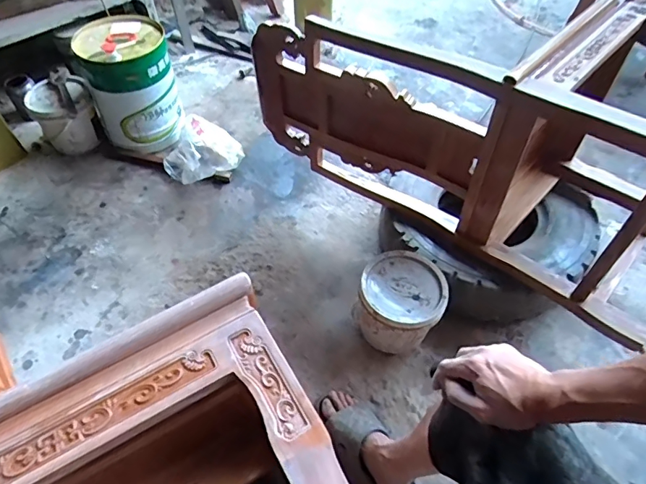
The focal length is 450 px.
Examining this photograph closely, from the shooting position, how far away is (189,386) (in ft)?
1.367

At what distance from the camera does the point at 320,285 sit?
3.918 ft

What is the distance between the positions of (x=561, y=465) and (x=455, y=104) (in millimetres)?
1361

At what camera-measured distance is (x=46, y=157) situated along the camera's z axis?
1389mm

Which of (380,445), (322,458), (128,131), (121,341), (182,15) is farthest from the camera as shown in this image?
(182,15)

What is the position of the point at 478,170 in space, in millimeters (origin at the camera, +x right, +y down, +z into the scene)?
(317, -148, 953)

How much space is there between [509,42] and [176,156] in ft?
4.426

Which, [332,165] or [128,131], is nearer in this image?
[332,165]

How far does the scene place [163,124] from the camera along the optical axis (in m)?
1.407

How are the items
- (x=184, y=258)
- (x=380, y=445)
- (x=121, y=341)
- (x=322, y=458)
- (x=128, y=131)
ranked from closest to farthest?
1. (x=322, y=458)
2. (x=121, y=341)
3. (x=380, y=445)
4. (x=184, y=258)
5. (x=128, y=131)

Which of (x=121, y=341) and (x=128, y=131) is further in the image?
(x=128, y=131)

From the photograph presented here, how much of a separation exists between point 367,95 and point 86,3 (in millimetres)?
1147

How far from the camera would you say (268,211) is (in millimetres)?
1337

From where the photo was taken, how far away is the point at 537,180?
1.166m

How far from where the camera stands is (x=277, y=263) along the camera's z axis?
1.230 metres

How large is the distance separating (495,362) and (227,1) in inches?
75.53

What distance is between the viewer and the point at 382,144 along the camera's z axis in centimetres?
103.7

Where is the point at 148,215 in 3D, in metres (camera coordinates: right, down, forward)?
(-0.508, -0.077, 1.286)

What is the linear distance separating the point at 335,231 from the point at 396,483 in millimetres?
660

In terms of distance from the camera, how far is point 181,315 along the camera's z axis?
1.490 feet

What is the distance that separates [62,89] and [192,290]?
77.0 centimetres

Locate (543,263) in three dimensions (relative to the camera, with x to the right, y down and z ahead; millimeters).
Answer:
(484, 47, 1035)

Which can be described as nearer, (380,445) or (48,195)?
(380,445)
